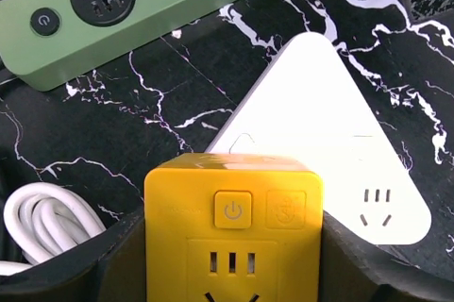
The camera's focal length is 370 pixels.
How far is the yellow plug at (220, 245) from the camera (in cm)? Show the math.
True span ≈ 5.7 cm
Opposite edges: (146, 243), (319, 248)
Span in the image = sqrt((319 - 146)^2 + (248 - 243)^2) = 173 px
Distance from the camera = focal length * true span / span in the image = 370 * 5.7 / 173 = 12.2 cm
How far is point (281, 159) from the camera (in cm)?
15.3
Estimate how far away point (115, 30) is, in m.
0.21
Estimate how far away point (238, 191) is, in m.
0.12
